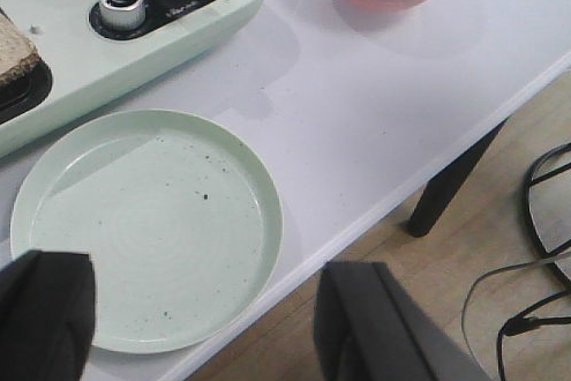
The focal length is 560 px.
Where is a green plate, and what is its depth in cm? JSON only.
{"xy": [148, 226], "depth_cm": 40.2}
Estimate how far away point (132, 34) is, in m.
0.425
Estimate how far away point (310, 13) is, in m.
0.537
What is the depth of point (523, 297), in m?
1.203
